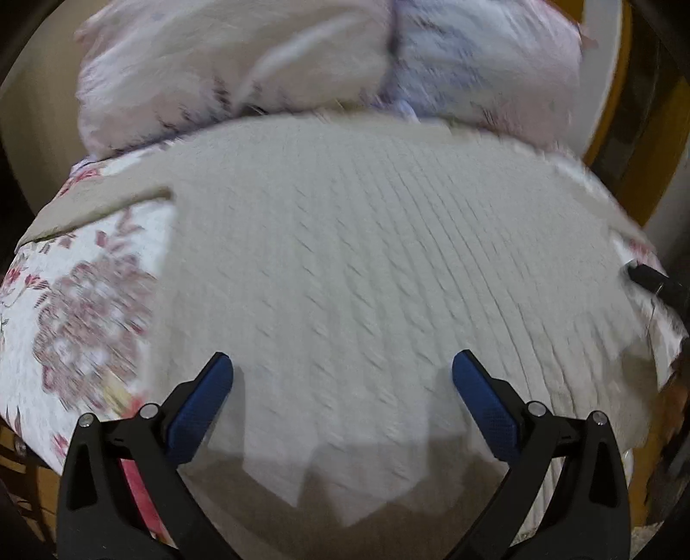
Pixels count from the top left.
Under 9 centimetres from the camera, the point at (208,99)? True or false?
False
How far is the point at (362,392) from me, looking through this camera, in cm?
The camera is 10.2 centimetres from the point at (362,392).
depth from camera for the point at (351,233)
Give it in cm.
Looks like 15.8 centimetres.
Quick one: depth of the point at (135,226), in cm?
About 15.2 centimetres from the camera.
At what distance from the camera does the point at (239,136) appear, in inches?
Looks like 9.5 inches.
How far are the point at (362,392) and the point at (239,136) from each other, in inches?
10.9 inches or so.
